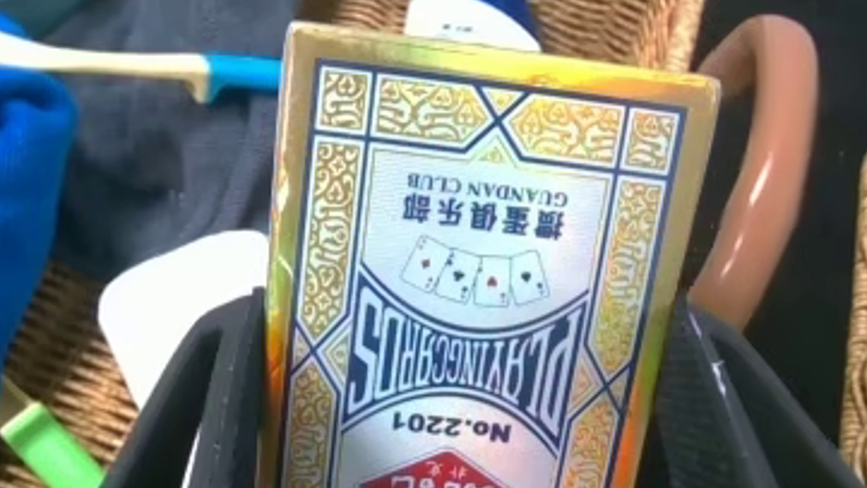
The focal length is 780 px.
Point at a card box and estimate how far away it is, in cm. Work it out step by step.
Location: (464, 342)
Edges: (268, 329), (656, 367)
Apparent size = √((656 − 268)² + (367 − 329)²) = 390 px
Physical size ≈ 6.2 cm
Depth = focal length × physical size ÷ apparent size = 780 × 6.2 ÷ 390 = 12.4 cm
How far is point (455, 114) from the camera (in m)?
0.115
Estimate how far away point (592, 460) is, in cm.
13.0
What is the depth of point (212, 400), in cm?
10.9
